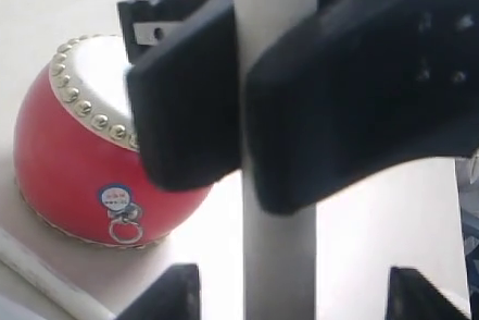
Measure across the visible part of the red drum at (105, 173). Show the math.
Actual size ≈ 12.7 cm
Edge pixels: (42, 68), (148, 243)
Size in the image = sqrt((148 - 42)^2 + (243 - 68)^2) = 205 px
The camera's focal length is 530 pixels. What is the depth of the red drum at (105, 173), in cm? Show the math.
Depth = focal length * actual size / size in the image = 530 * 12.7 / 205 = 32.8 cm
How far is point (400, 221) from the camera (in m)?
0.610
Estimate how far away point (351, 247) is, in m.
0.522
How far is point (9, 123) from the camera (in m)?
0.406
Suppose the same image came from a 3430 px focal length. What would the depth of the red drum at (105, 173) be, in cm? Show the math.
Depth = focal length * actual size / size in the image = 3430 * 12.7 / 205 = 212.5 cm
